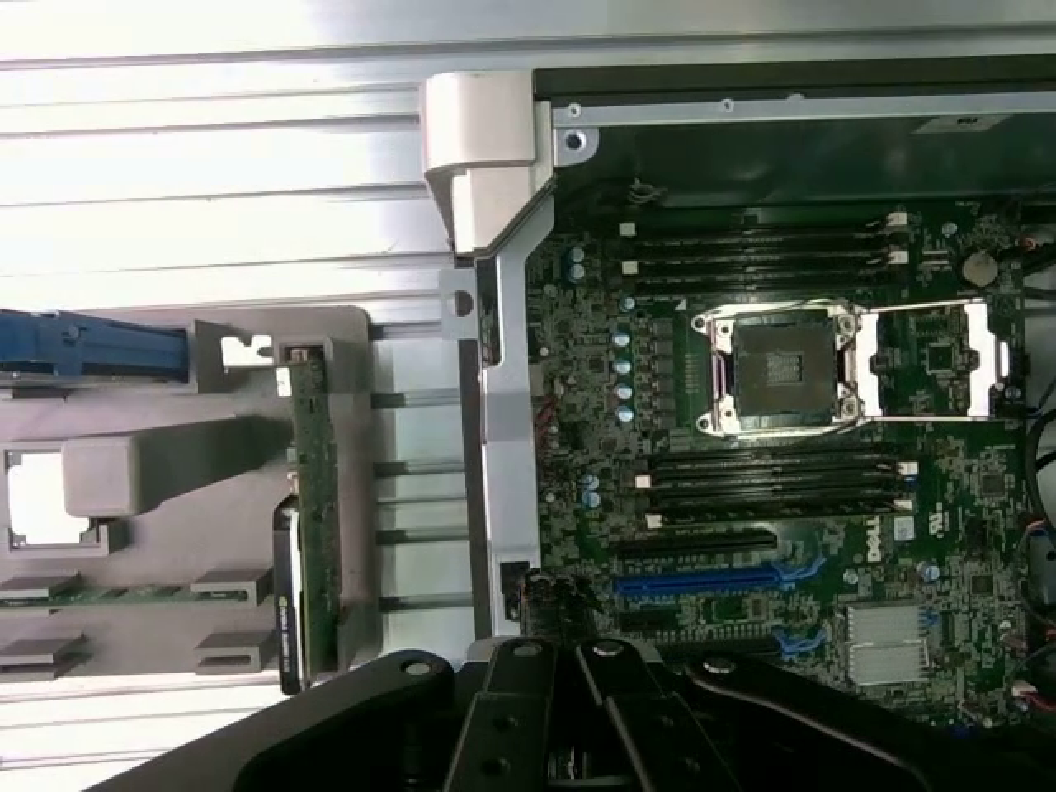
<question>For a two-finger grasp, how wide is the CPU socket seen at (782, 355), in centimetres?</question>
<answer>About 7.9cm.</answer>
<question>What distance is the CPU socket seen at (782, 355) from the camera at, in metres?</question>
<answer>About 0.360m.</answer>
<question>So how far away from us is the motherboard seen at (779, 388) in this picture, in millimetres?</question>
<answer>About 361mm.</answer>
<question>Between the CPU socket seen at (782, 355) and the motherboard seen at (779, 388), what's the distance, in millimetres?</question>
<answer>About 18mm.</answer>
